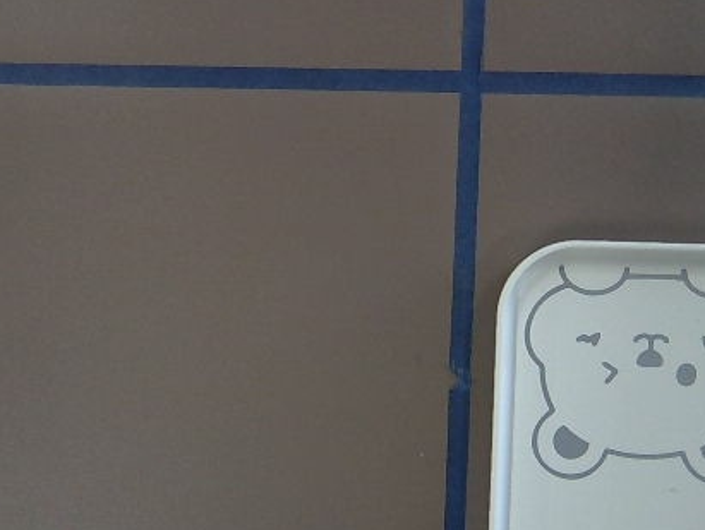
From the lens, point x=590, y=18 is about 37 cm away.
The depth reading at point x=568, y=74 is 37 cm.
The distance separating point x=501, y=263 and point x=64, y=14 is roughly 23 cm.
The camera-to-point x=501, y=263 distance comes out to 37 cm.
